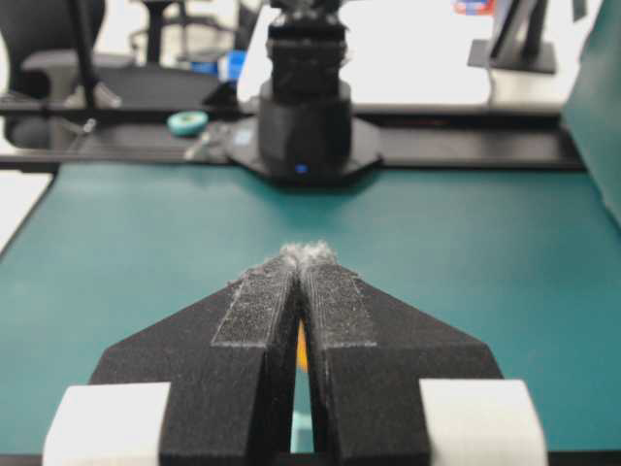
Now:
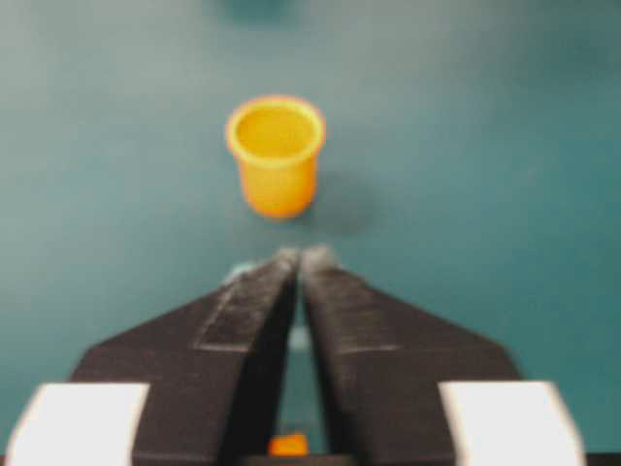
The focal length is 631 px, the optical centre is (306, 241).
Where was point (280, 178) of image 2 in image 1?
hidden
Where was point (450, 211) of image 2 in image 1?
hidden
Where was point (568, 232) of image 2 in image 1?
[562, 406]
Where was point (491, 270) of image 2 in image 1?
hidden
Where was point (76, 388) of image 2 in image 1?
on the gripper
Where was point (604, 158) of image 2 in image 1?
[591, 351]
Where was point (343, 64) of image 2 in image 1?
[371, 266]
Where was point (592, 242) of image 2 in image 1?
[583, 416]
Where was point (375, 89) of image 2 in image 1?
[397, 287]
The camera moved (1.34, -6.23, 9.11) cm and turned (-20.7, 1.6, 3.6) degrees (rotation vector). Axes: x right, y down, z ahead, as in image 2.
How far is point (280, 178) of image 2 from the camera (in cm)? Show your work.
In image 1: hidden, so can't triangulate
Depth by eye ≈ 39.7 cm
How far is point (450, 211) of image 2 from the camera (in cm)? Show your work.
In image 1: hidden, so can't triangulate
Depth by eye ≈ 44.9 cm
